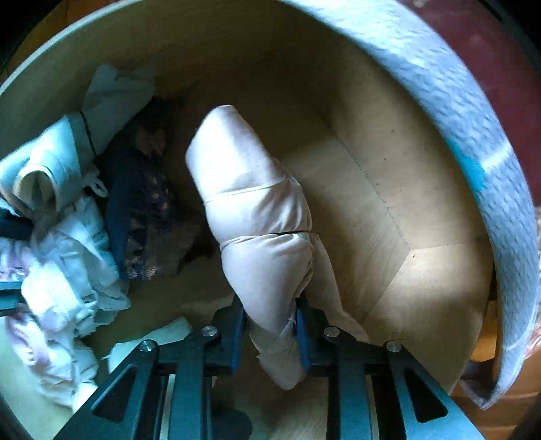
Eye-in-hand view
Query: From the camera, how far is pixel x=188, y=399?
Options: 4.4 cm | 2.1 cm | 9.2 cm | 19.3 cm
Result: 4.4 cm
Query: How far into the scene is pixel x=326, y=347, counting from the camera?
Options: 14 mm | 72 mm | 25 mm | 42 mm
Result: 72 mm
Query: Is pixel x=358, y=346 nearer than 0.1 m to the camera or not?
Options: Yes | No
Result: Yes
